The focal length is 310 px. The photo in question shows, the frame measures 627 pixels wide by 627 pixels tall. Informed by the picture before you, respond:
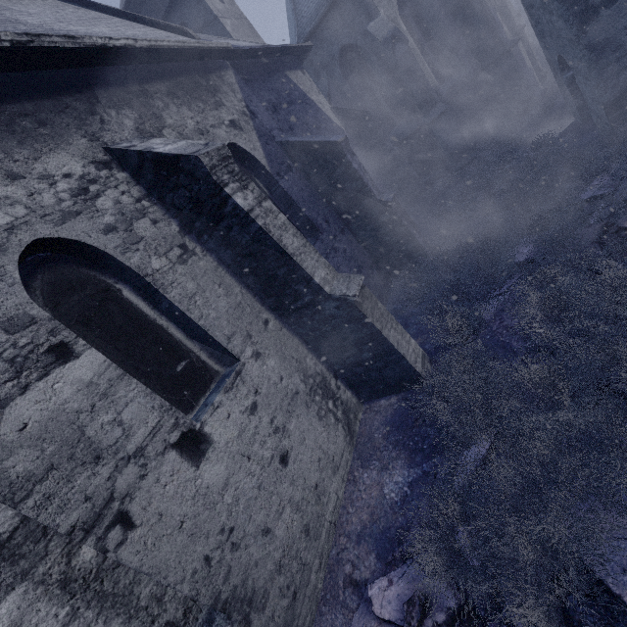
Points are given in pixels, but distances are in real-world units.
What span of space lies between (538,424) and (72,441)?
15.6 feet

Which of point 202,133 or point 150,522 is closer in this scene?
point 150,522

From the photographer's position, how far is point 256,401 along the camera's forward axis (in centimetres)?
454

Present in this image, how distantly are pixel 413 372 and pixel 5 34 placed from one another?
683 cm

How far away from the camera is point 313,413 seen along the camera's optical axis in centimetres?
521

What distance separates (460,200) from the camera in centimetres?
975

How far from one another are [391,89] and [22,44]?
12.2 metres

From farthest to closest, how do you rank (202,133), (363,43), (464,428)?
(363,43), (202,133), (464,428)

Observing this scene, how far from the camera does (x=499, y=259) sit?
6340 millimetres

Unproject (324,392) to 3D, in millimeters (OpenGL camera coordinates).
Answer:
(202, -1411, -5609)

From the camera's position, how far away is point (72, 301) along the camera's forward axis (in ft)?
12.3

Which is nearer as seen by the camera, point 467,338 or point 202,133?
point 467,338

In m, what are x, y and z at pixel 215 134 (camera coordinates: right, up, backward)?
(-1.96, 3.55, -6.23)

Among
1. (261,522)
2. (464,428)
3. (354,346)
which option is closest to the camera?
(261,522)

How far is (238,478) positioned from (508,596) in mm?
2917

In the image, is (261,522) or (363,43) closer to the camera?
(261,522)

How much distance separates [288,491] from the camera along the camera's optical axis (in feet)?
14.3

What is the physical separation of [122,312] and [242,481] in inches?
105

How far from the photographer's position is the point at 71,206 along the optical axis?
12.4 feet

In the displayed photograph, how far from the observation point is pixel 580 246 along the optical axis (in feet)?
16.1

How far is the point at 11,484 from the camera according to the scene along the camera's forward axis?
2.59 meters

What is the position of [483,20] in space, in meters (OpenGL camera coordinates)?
(5.99, 10.35, -11.05)

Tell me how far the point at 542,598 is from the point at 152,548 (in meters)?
3.50
